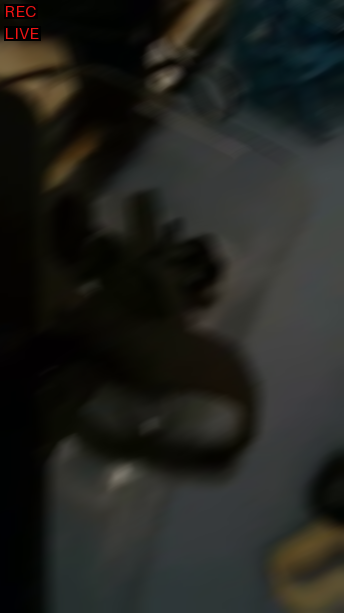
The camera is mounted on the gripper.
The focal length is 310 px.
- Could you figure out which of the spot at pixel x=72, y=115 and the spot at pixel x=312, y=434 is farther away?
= spot at pixel x=72, y=115
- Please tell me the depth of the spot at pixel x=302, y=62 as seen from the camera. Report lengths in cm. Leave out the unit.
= 27.9
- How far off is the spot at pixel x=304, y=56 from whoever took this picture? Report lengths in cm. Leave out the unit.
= 28.0
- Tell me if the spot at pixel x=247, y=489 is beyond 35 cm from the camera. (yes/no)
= no
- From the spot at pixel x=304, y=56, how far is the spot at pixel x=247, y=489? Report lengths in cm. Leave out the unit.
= 37.2
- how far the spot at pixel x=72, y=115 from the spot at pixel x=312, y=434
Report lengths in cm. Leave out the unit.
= 33.9
